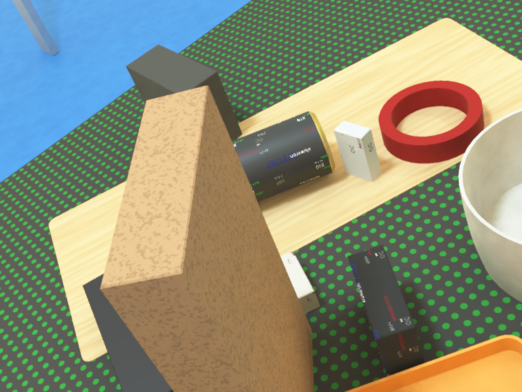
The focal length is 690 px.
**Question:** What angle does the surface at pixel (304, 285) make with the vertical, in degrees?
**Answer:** 90

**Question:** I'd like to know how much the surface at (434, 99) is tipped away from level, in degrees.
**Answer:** 90

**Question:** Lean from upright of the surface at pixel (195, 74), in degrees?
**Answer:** 90

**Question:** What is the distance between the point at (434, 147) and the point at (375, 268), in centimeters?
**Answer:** 18.3

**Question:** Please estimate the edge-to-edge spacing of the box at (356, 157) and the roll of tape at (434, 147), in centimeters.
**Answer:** 2.4

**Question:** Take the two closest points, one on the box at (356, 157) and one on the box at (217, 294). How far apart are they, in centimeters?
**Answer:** 17.5

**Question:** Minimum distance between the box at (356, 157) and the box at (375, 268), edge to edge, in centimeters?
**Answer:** 13.3

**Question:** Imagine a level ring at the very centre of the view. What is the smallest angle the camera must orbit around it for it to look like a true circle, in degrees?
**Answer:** 50

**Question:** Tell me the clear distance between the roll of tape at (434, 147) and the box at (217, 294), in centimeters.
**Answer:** 20.8

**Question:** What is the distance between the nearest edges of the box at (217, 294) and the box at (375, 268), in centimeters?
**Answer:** 4.7

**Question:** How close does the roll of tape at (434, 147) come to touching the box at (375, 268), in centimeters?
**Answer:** 15.2

